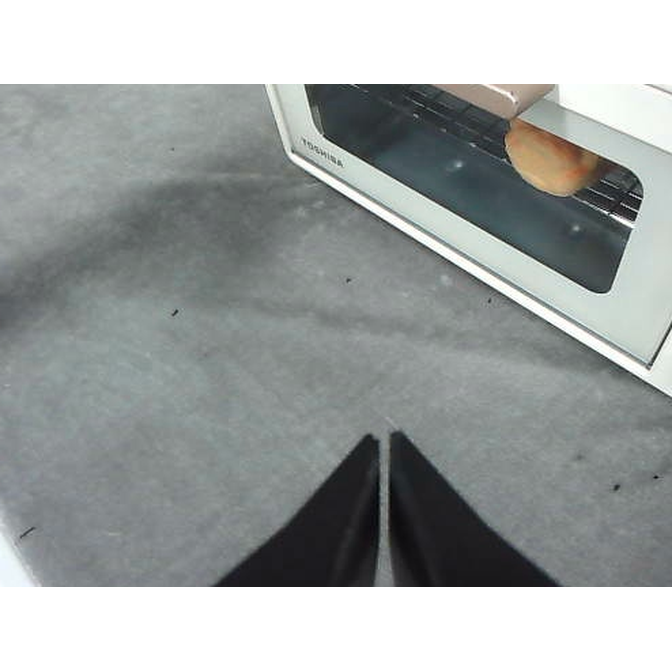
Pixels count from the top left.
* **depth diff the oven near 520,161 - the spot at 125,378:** -4.6 inches
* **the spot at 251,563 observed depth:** 3.1 inches
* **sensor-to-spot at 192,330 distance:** 17.1 inches
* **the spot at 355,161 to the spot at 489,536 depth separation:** 13.1 inches
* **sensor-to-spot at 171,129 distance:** 21.9 inches
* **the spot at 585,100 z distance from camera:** 9.3 inches
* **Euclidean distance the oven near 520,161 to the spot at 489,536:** 10.2 inches
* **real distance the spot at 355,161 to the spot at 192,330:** 6.4 inches
